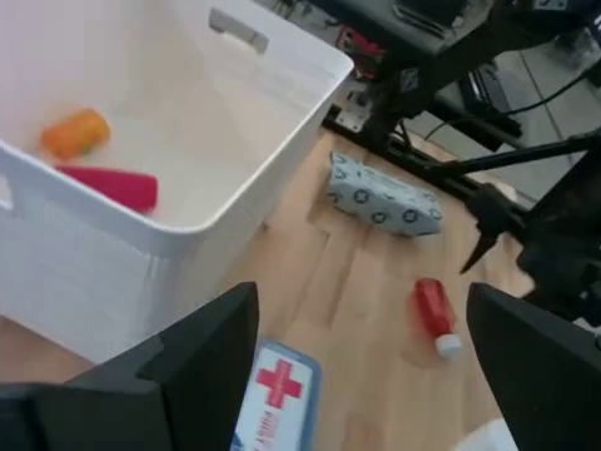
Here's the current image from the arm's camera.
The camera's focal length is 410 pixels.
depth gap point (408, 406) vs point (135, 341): 5.3 inches.
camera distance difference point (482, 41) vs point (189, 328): 18.5 inches.
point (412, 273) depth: 22.1 inches.
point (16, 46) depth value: 15.1 inches.
